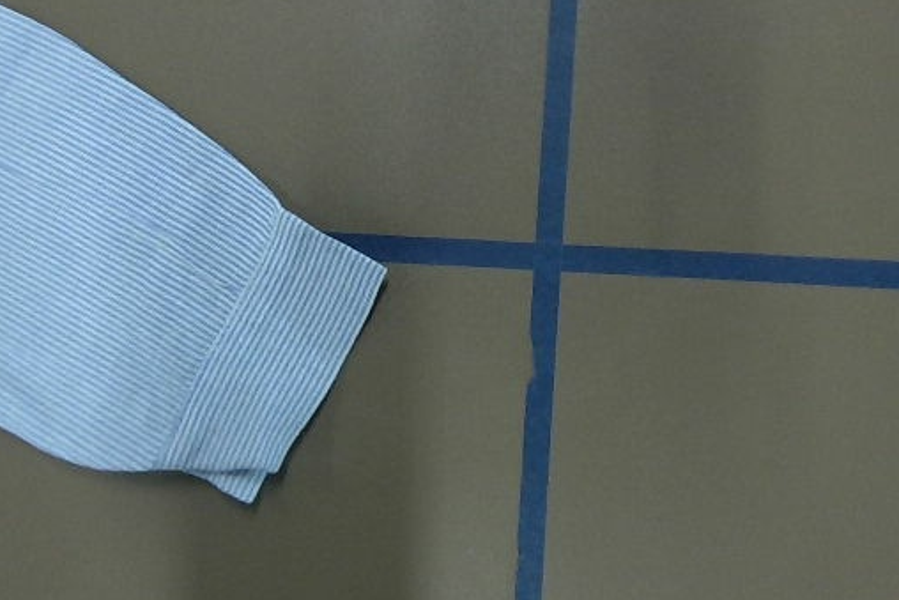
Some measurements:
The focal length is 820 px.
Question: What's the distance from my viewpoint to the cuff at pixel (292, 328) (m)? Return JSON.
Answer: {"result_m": 0.297}

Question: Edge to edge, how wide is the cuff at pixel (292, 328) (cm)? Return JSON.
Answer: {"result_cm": 4.2}

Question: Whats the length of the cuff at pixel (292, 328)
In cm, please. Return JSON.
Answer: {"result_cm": 9.8}

